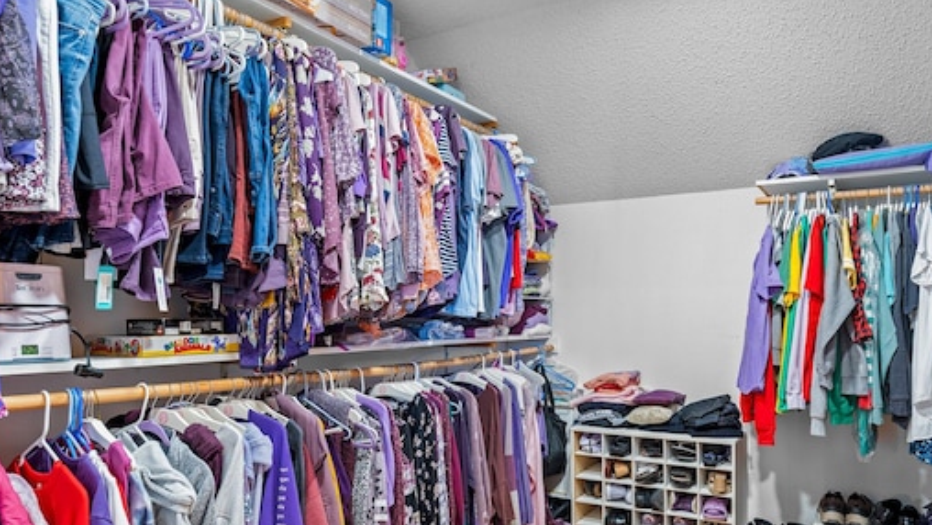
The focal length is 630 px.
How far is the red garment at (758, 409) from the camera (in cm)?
283.4
